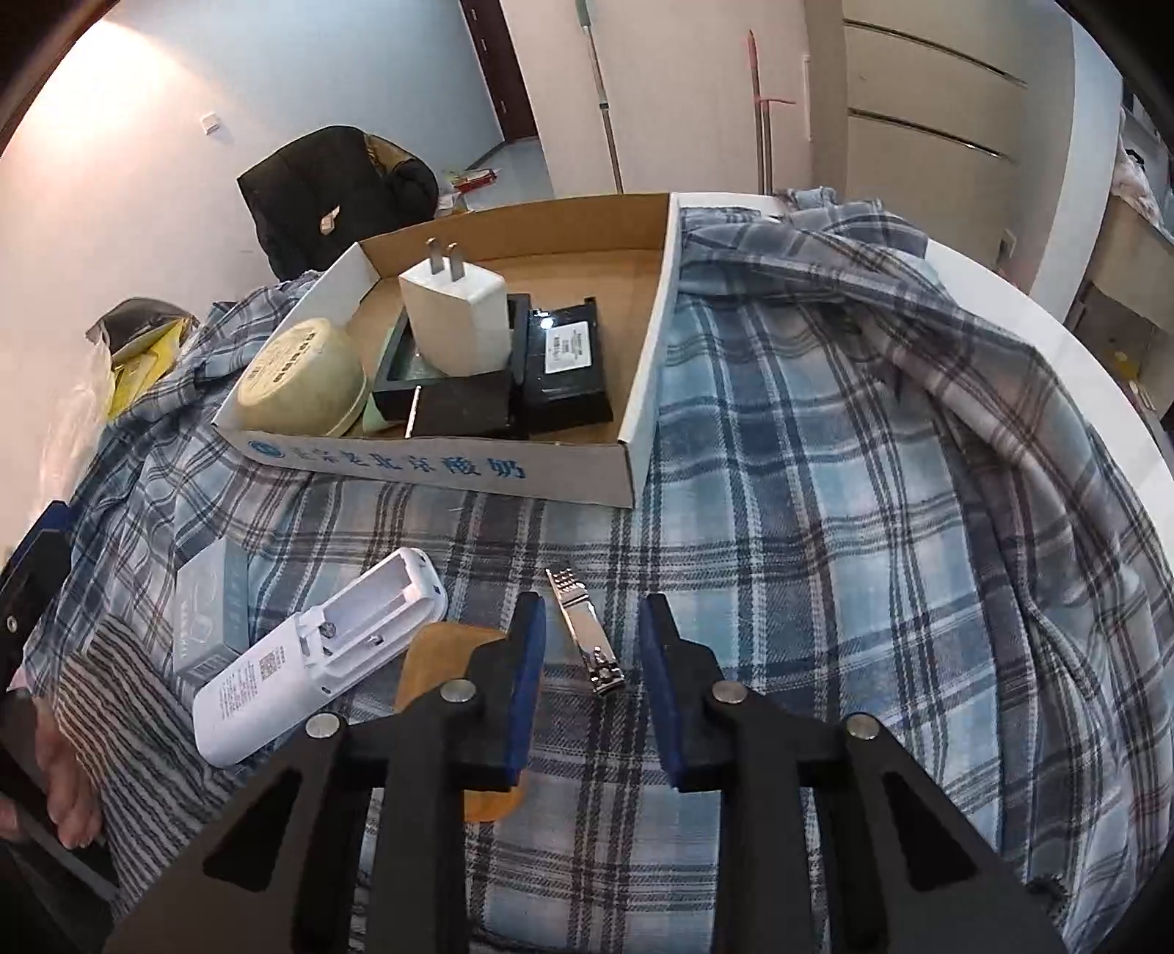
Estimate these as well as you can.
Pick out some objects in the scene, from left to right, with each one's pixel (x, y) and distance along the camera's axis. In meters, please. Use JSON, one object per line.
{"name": "white plastic device", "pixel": [318, 653], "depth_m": 0.136}
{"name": "black jacket", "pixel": [329, 189], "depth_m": 1.021}
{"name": "orange plastic object", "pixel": [439, 653], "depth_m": 0.124}
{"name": "white power adapter", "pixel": [457, 310], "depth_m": 0.161}
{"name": "black battery", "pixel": [563, 385], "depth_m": 0.177}
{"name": "open cardboard box", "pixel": [622, 252], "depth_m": 0.253}

